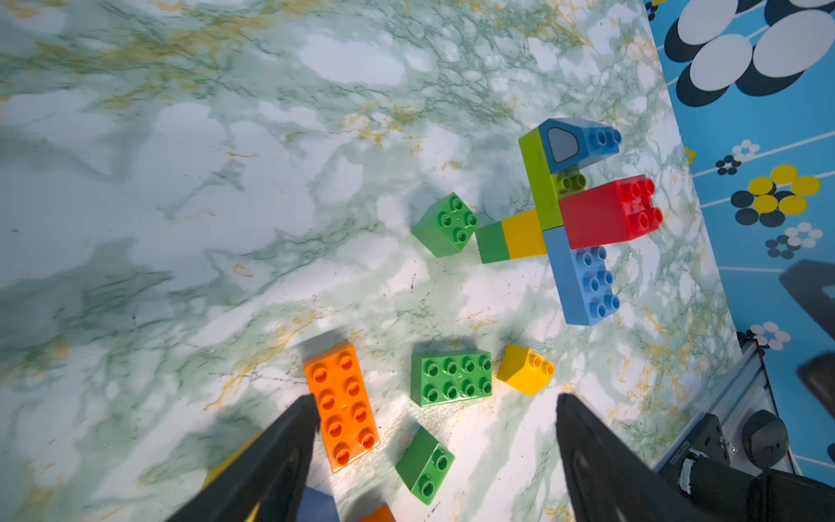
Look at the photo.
Side to side, the width of the green brick near (427, 459) is about three centimetres.
A straight line from the yellow brick near (526, 370) to the orange brick near (332, 370) would be sixteen centimetres long.
